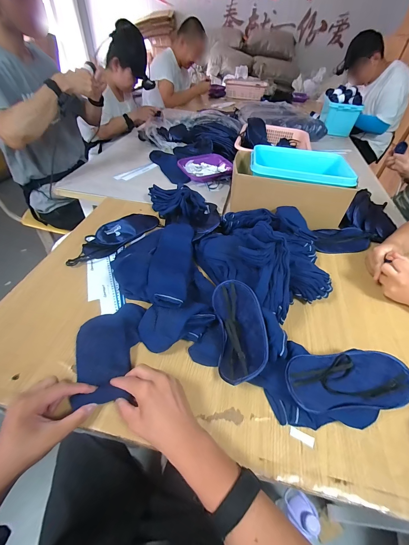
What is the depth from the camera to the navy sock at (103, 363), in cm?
41.0
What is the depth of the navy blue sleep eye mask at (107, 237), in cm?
63.3
